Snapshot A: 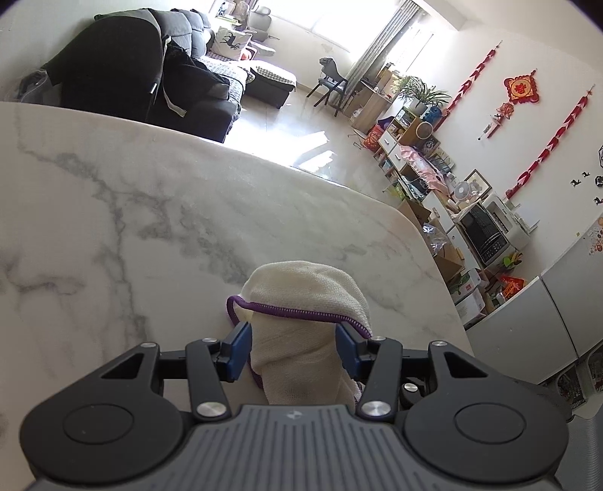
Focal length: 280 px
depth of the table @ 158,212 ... 265 millimetres
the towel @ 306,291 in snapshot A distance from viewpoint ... 177 millimetres
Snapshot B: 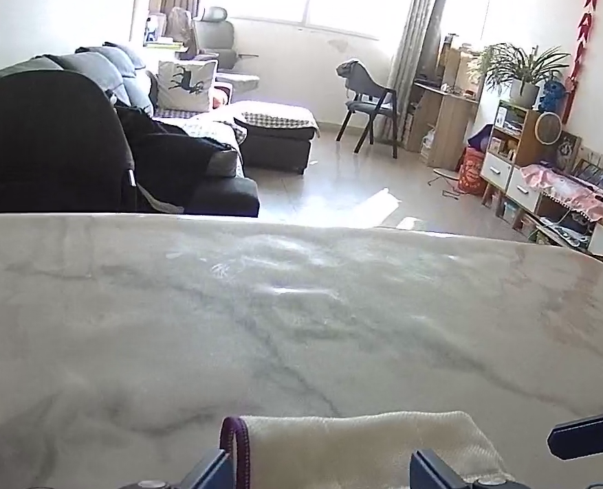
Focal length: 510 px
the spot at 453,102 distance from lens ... 4316 millimetres
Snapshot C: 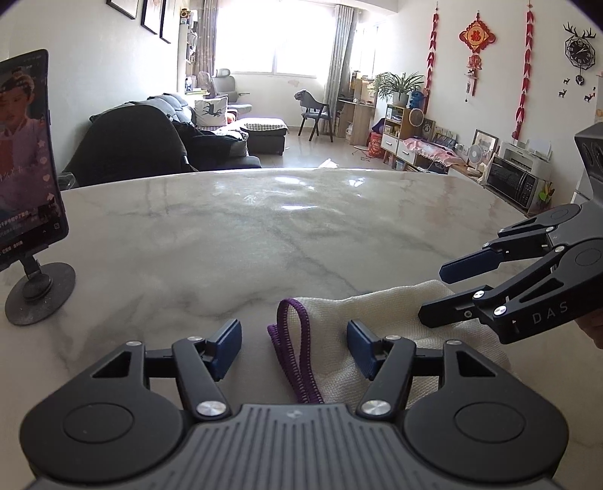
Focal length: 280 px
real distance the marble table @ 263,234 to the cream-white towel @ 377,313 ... 147 millimetres
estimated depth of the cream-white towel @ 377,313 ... 165 millimetres
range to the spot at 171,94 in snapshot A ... 880 millimetres
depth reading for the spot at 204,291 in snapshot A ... 237 millimetres
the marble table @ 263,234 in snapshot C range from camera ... 273 millimetres
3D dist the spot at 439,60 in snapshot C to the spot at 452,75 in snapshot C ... 320 millimetres
